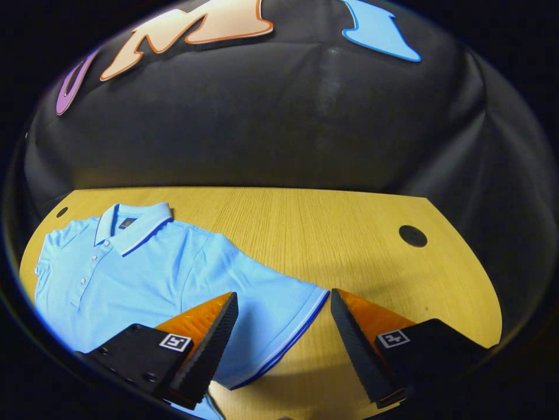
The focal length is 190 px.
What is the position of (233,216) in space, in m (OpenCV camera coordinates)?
(-0.068, 0.011, 0.272)

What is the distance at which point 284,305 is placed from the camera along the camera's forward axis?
15.5 centimetres

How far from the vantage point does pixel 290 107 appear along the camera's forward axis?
0.249 meters

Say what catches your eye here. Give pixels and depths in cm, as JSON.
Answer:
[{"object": "light blue polo shirt", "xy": [145, 268], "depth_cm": 17.2}, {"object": "wooden table", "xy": [319, 233], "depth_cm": 24.6}]

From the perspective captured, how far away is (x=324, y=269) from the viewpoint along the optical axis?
0.194 metres

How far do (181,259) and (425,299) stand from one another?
0.991 feet

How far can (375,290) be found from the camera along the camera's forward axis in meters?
0.167

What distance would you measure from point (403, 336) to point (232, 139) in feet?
1.115

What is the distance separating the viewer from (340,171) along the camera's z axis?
1.083 feet

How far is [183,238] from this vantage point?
0.744 ft

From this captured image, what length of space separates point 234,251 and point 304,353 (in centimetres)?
15.1

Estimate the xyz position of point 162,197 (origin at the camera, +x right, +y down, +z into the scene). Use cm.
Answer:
(-23.3, -3.0, 31.5)

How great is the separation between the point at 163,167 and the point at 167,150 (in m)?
0.045

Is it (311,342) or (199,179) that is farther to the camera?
(199,179)

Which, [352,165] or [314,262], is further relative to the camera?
[352,165]

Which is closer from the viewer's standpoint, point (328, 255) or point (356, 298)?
point (356, 298)

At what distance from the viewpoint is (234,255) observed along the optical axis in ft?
0.690

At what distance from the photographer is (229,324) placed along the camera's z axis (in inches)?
4.14
